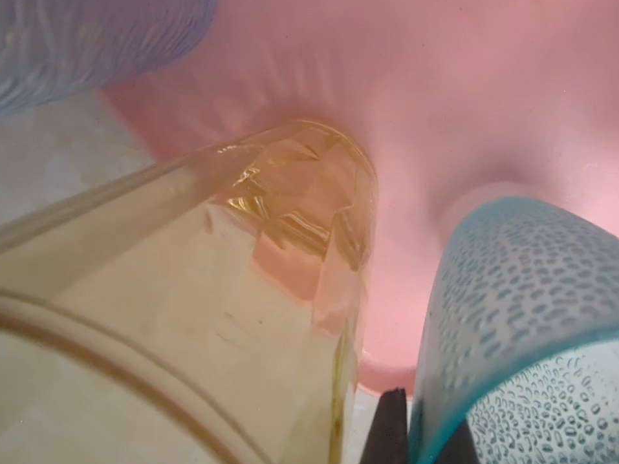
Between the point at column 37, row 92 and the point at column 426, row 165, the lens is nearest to the point at column 37, row 92.
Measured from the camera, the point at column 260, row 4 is 16.8 cm away.
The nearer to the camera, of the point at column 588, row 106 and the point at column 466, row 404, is the point at column 466, row 404.
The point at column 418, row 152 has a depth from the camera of 17.4 cm.
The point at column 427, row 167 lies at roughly 17.6 cm from the camera.
